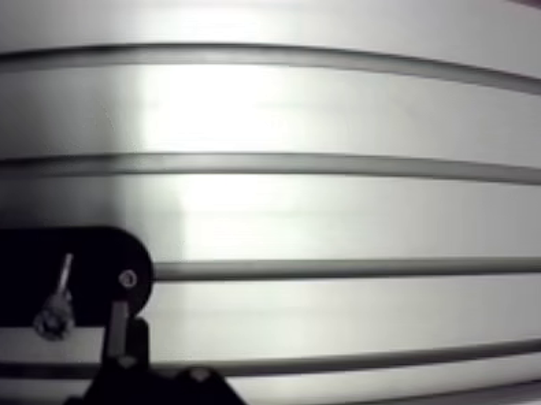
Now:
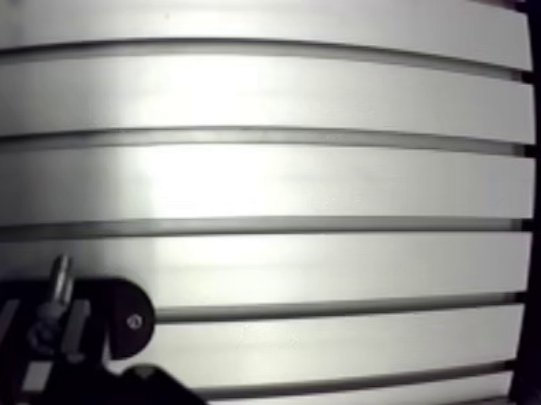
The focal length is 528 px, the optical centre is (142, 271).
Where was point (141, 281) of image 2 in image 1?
[137, 229]
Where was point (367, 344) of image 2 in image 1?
[405, 312]
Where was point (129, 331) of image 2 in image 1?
[122, 290]
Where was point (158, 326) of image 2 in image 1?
[156, 285]
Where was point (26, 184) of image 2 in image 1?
[1, 114]
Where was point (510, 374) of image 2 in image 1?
out of view
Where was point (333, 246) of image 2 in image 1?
[367, 193]
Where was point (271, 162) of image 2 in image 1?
[294, 88]
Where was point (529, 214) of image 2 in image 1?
out of view
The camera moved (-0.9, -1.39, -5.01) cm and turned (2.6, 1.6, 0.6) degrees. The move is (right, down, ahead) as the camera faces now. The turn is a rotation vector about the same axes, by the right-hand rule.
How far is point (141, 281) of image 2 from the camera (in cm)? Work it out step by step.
Same point in image 1: (137, 229)
Lens distortion: small
Corrected for the turn = (137, 229) rotated by (-2.6, -1.6, -0.6) degrees = (122, 253)
Parallax in y = 253 - 281 = -28 px
Pixels from centre = 253 - 271 = -18 px
Depth = (focal length × move down - pixels from centre × move ahead) / parallax = (528 × (-1.39) - (-18) × (-5.01)) / (-28) = (-733.92 - 90.18) / (-28) = -824.1 / (-28) = 29.4 cm
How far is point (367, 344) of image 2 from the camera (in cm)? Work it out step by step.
Same point in image 1: (405, 312)
Lens distortion: too large to triangulate
Estimated depth ≈ 29.8 cm
